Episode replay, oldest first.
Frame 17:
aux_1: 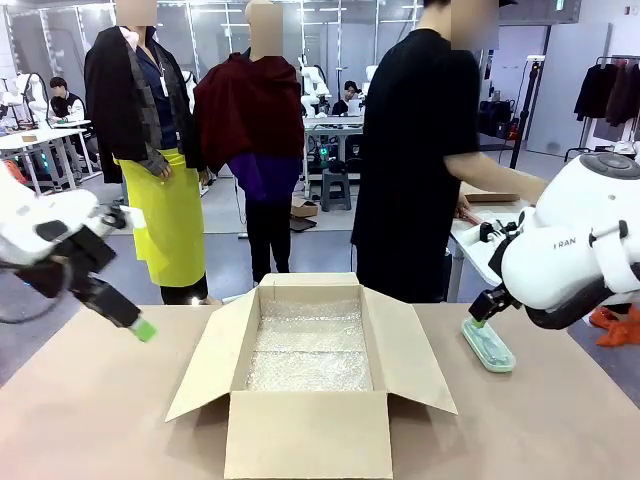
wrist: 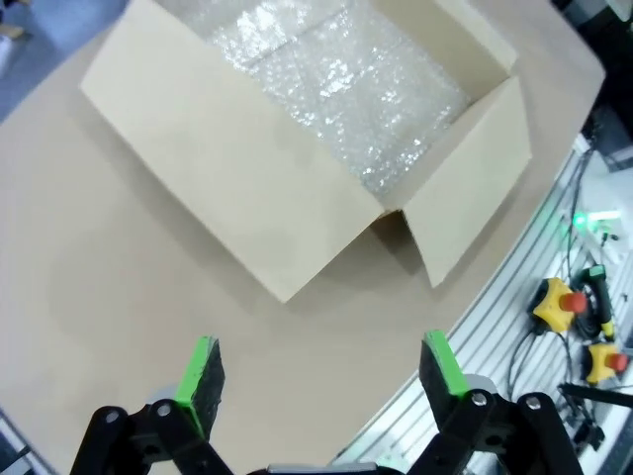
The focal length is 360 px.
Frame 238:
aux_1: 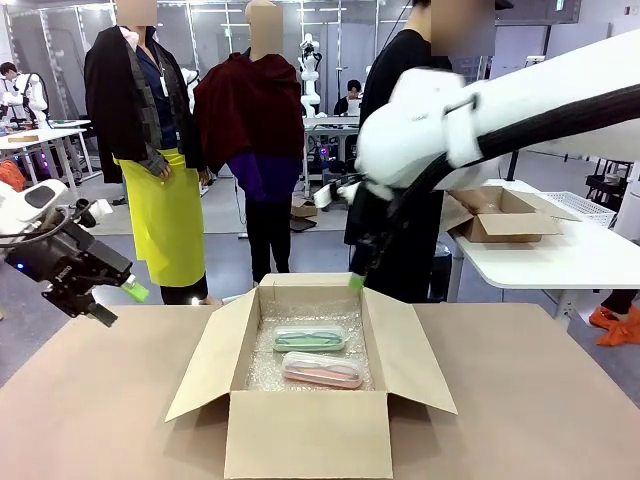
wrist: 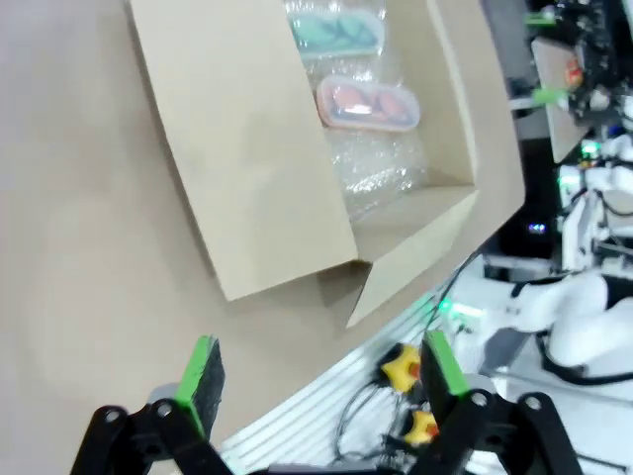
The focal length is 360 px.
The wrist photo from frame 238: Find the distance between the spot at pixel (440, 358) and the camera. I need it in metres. Depth: 0.115 m.
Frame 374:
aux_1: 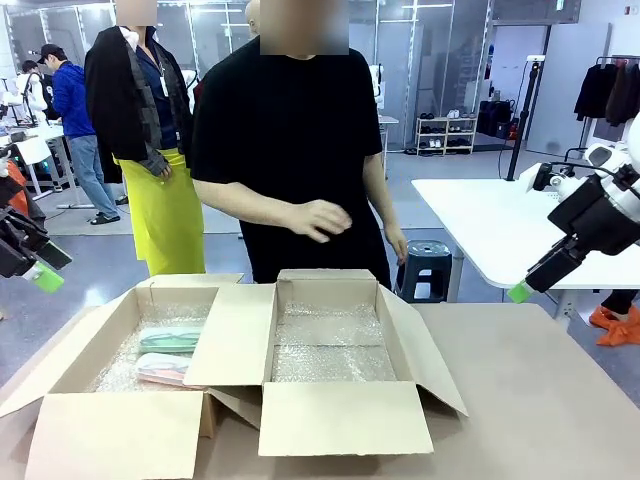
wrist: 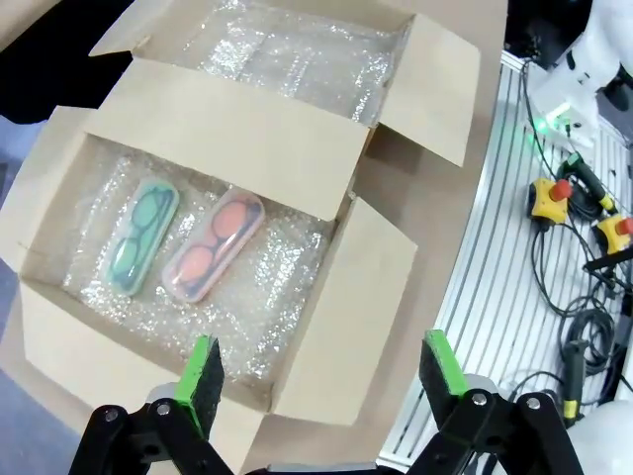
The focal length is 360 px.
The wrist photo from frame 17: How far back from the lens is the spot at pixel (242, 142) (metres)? Somewhere near 0.302 m.
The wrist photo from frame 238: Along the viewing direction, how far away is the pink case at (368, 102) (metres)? Maybe 0.433 m.
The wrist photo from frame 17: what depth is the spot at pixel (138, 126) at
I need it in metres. Maybe 0.314 m.
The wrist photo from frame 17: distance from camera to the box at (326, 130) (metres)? Its depth is about 0.392 m.
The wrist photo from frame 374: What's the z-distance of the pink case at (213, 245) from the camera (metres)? Around 0.464 m.
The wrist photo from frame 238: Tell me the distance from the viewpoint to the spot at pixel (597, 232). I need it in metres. 2.221 m or so.
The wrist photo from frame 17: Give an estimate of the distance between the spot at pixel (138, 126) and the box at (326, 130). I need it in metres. About 0.204 m, straight-line.
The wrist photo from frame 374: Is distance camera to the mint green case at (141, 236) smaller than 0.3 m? no
